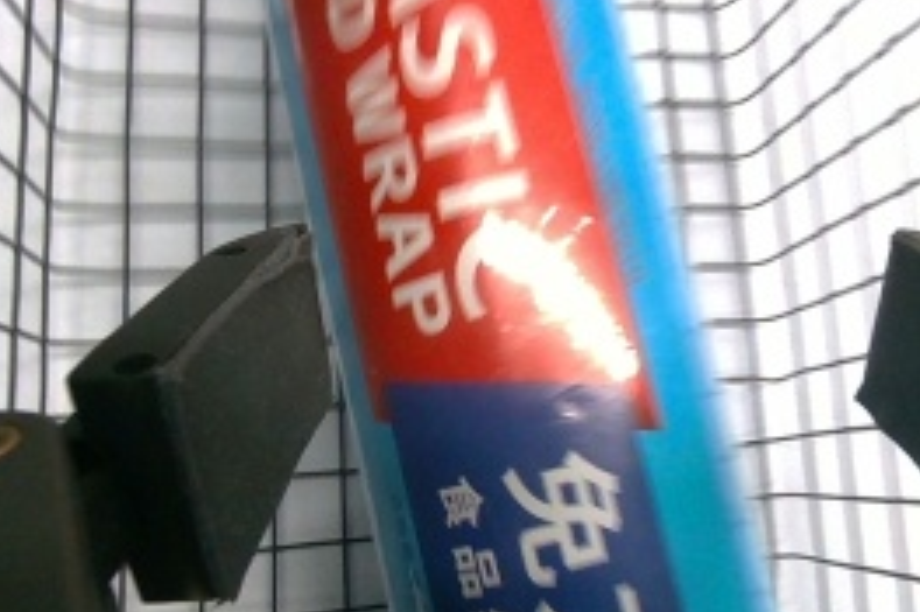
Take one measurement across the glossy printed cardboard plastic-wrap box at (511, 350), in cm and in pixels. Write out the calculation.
Physical span ≈ 4.5 cm
Opposite edges: (345, 386), (690, 312)
Apparent span = sqrt((690 - 345)^2 + (386 - 312)^2) = 353 px
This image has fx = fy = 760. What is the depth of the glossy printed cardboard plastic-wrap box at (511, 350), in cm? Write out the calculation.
Depth = focal length * physical span / apparent span = 760 * 4.5 / 353 = 9.7 cm
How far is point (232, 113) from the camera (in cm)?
14.8
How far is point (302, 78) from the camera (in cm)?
10.4
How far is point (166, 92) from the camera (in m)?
0.146
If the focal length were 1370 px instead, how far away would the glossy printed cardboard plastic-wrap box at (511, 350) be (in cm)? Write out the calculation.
Depth = focal length * physical span / apparent span = 1370 * 4.5 / 353 = 17.5 cm
